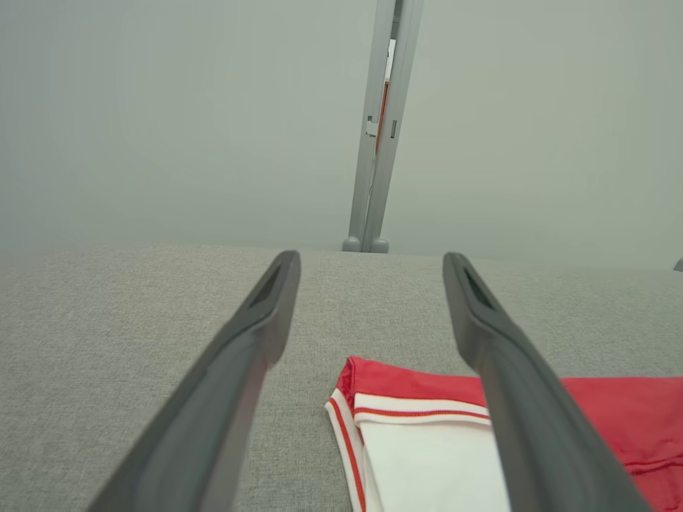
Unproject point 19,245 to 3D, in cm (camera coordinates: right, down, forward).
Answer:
(-64.5, -2.1, 70.6)

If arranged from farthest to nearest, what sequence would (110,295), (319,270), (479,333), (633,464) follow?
1. (319,270)
2. (110,295)
3. (633,464)
4. (479,333)

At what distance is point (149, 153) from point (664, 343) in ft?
2.685

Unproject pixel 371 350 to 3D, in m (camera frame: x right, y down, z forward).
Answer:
(0.026, 0.078, 0.291)

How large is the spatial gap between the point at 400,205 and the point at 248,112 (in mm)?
363

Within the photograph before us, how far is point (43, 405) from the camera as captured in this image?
228 millimetres

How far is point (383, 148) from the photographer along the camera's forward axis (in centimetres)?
70.1

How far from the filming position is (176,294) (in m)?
0.338

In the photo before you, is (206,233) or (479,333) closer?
(479,333)

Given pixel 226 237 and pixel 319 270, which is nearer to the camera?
pixel 319 270

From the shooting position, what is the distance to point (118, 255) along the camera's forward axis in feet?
1.308

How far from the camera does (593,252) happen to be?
0.891 meters

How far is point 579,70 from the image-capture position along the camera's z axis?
0.667 m

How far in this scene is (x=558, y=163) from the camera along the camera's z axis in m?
0.758

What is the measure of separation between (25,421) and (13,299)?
0.517ft

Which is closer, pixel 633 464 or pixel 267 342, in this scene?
pixel 267 342

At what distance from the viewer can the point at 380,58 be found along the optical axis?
621mm

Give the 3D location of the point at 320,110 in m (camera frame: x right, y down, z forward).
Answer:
(-0.039, -0.278, 0.654)

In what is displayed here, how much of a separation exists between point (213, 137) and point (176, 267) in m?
0.366

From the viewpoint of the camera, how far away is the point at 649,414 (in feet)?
0.750

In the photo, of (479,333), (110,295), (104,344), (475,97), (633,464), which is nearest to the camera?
(479,333)

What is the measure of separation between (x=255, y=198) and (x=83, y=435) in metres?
0.559

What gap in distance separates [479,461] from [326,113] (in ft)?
2.012
